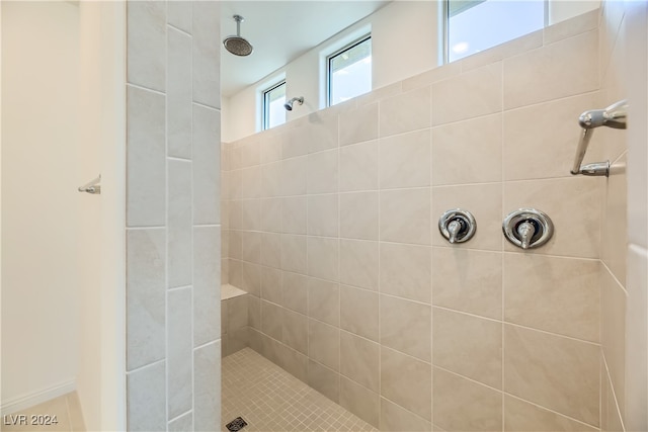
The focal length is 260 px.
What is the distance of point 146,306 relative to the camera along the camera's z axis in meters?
0.58

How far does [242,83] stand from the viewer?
2.71 meters

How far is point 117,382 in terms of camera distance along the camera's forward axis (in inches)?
21.8

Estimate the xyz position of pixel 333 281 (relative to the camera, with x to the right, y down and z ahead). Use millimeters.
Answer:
(63, 432, 1712)

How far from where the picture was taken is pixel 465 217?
1173 mm

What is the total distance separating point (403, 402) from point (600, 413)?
0.78 meters

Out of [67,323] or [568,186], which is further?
[67,323]

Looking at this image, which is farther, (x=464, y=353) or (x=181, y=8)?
(x=464, y=353)

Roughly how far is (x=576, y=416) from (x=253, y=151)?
2477 mm

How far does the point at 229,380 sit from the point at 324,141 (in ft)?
6.15

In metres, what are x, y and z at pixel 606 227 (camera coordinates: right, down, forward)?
(0.80, 0.03, 0.74)

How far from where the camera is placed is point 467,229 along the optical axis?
1168 millimetres

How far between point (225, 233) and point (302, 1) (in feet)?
6.59

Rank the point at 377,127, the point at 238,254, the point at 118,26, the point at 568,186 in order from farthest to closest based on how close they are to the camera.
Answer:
1. the point at 238,254
2. the point at 377,127
3. the point at 568,186
4. the point at 118,26

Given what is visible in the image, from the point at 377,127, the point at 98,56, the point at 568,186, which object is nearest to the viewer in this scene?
the point at 98,56

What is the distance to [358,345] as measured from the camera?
62.1 inches

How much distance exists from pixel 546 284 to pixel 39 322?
2.74m

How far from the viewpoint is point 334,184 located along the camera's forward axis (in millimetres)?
1705

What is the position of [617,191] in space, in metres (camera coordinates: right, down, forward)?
(0.61, -0.05, 0.55)

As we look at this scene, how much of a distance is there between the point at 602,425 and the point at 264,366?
6.35 feet

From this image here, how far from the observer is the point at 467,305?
118 centimetres

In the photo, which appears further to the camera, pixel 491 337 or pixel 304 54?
pixel 304 54

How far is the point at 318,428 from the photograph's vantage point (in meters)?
1.50
